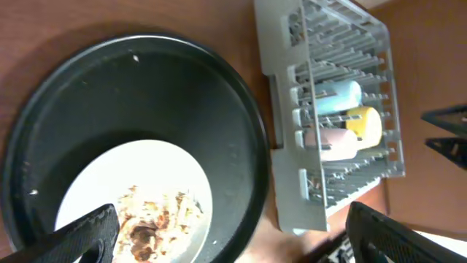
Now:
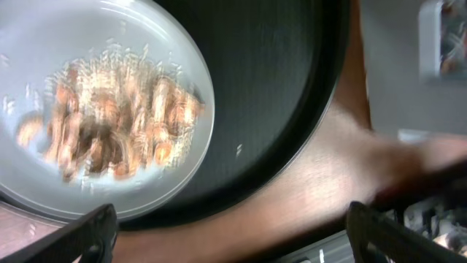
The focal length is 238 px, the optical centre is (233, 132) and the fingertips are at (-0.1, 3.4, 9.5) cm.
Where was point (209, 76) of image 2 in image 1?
[210, 191]
